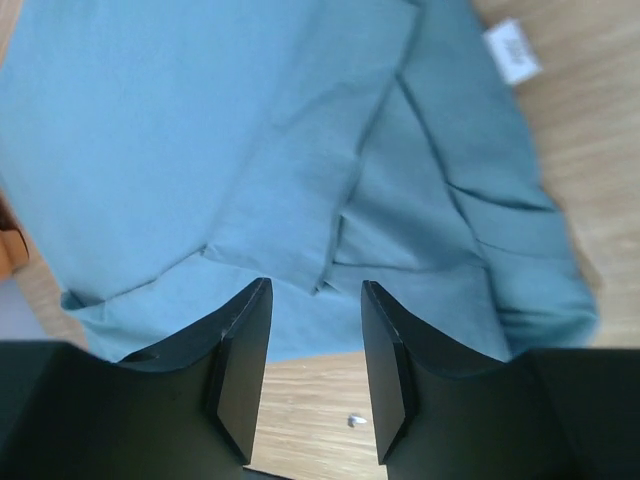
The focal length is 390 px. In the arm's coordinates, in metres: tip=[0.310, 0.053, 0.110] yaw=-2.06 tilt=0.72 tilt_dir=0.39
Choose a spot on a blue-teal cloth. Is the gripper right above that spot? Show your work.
Blue-teal cloth: at (198, 147)
Where the gripper would land: (411, 211)
Gap right in the image ≈ -0.172 m
Gap up in the image ≈ 0.015 m
Image right, in the arm's axes = (cos(yaw), sin(yaw)) = (cos(-2.06), sin(-2.06)) = (-0.470, -0.883)
Image up, in the arm's axes = (-sin(yaw), cos(yaw)) = (0.883, -0.470)
Move = gap right × image right + gap up × image up = -0.172 × (-0.470, -0.883) + 0.015 × (0.883, -0.470) = (0.094, 0.145) m
Goal = tip + move = (0.310, 0.053) + (0.094, 0.145) = (0.404, 0.198) m
Length of the move = √(0.094² + 0.145²) = 0.173 m
Lined up (within 0.02 m)? 0.173 ≥ 0.02, so no
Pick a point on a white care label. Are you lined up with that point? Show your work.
White care label: at (507, 42)
Where the gripper would land: (411, 211)
Gap right in the image ≈ 0.036 m
Gap up in the image ≈ 0.086 m
Image right, in the arm's axes = (cos(yaw), sin(yaw)) = (cos(-2.06), sin(-2.06)) = (-0.470, -0.883)
Image up, in the arm's axes = (-sin(yaw), cos(yaw)) = (0.883, -0.470)
Move = gap right × image right + gap up × image up = 0.036 × (-0.470, -0.883) + 0.086 × (0.883, -0.470) = (0.059, -0.072) m
Goal = tip + move = (0.310, 0.053) + (0.059, -0.072) = (0.369, -0.019) m
Length of the move = √(0.059² + (-0.072)²) = 0.093 m
Lined up (within 0.02 m)? 0.093 ≥ 0.02, so no
